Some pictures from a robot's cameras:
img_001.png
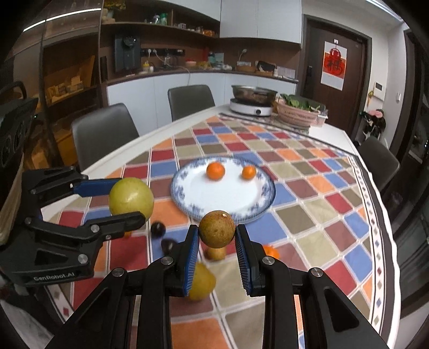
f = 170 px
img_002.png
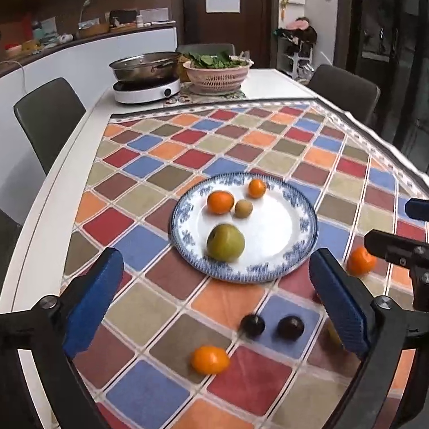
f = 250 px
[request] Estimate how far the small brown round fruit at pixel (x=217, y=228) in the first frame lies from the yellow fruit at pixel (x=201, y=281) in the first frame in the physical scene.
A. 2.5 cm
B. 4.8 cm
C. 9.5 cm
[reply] C
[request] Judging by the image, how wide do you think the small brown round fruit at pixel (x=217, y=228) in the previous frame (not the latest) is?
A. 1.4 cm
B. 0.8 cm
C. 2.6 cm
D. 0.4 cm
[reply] C
